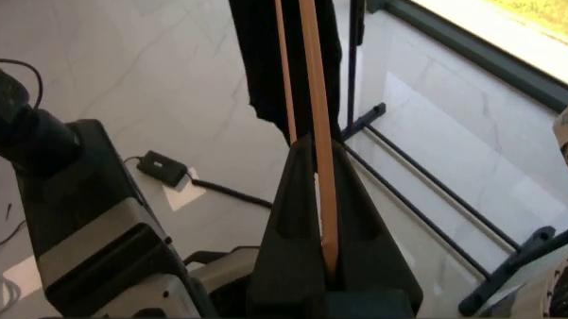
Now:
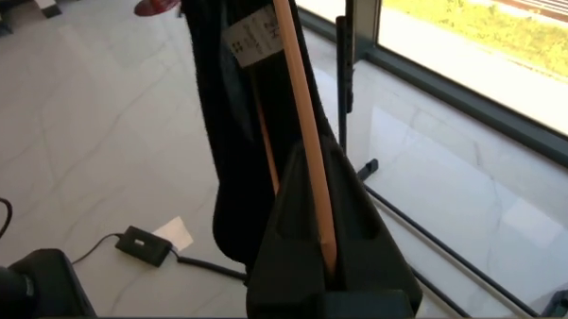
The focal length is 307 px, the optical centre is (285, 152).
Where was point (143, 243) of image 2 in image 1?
[161, 165]
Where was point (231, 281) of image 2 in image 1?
[239, 202]
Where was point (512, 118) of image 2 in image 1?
[524, 71]
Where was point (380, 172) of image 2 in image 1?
[387, 115]
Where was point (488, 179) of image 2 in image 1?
[491, 127]
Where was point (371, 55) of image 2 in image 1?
[391, 5]
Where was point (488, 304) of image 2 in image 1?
[473, 234]
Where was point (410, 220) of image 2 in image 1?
[411, 159]
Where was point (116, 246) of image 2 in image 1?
[137, 167]
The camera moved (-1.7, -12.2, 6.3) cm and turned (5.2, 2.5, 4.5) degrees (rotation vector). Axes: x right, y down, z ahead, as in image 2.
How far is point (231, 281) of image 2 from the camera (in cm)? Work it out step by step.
Match in image 1: (239, 202)
Lens distortion: small
Without the rotation = (239, 202) rotated by (-5.2, -2.5, -4.5) degrees = (229, 236)
Shift in y = 236 - 281 = -45 px
Pixels from centre = 236 - 152 = 84 px
Depth = (focal length * move down - pixels from centre * move ahead) / shift = (307 * (-12.2) - 84 * 6.3) / (-45) = (-3745.4 - 529.2) / (-45) = -4274.6 / (-45) = 95.0 cm
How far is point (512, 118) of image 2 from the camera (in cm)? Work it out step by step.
Match in image 1: (524, 71)
Lens distortion: too large to triangulate
Depth: about 96.6 cm
